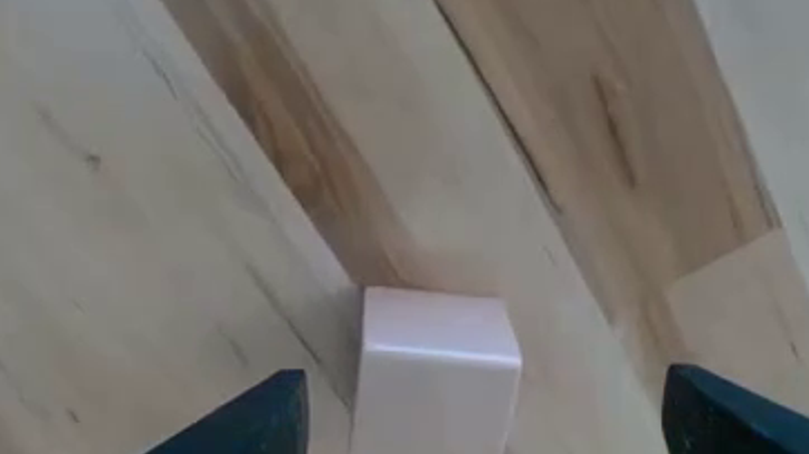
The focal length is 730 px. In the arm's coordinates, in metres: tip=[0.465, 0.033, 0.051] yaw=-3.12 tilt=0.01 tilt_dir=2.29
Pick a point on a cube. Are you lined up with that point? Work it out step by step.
Cube: pixel (439, 383)
Where the gripper would land: (472, 266)
Error right in the picture: about -0.008 m
Error up in the picture: about -0.014 m
Picture right, in the arm's axes = (cos(yaw), sin(yaw)) = (cos(-3.12), sin(-3.12)) = (-1.000, -0.022)
Picture up, in the arm's axes = (-sin(yaw), cos(yaw)) = (0.022, -1.000)
Move = error right * picture right + error up * picture up = -0.008 * (-1.000, -0.022) + (-0.014) * (0.022, -1.000) = (0.008, 0.014) m
New position = tip + move = (0.465, 0.033) + (0.008, 0.014) = (0.473, 0.047) m
Length of the move = sqrt(0.008^2 + 0.014^2) = 0.016 m
Lined up (within 0.02 m)? 0.016 < 0.02, so yes
